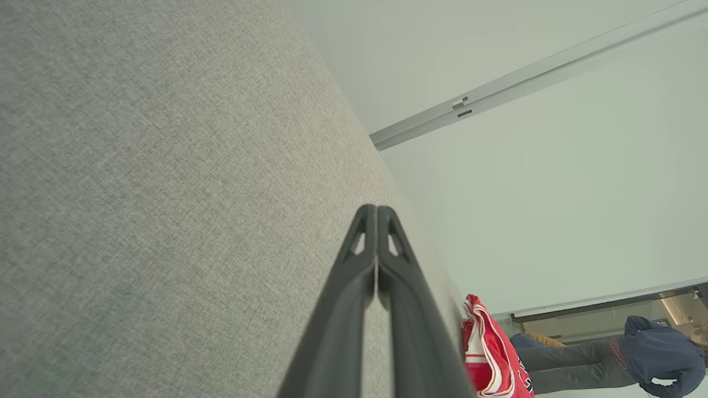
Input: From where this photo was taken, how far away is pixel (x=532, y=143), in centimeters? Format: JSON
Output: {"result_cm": 74.5}
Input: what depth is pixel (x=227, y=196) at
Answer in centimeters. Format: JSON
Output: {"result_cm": 17.9}
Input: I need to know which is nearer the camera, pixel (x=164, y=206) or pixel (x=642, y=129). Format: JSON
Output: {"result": "pixel (x=164, y=206)"}
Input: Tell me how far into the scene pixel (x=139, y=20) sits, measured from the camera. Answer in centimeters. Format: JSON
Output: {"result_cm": 16.1}
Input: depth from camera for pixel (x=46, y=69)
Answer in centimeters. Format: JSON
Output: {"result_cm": 12.1}
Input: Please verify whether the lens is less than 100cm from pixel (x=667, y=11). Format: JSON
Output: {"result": true}
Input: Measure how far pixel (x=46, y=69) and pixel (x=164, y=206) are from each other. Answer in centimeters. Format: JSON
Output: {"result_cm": 6.9}
